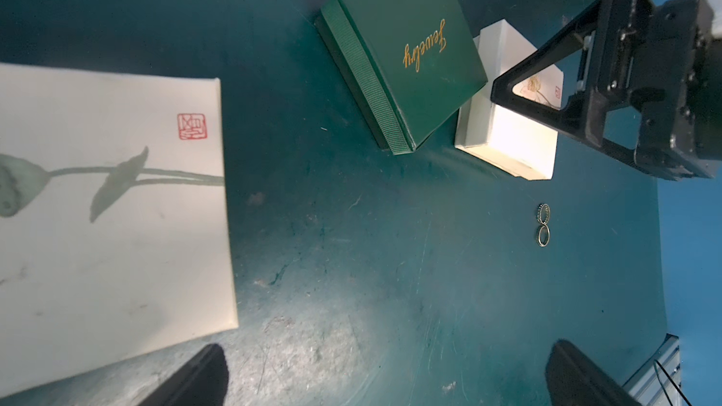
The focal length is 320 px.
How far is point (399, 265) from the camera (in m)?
0.21
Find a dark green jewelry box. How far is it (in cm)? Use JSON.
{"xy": [391, 23], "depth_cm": 16.9}
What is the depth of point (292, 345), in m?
0.17
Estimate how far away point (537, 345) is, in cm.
30.0
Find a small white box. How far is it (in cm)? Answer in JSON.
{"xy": [497, 134], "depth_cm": 22.0}
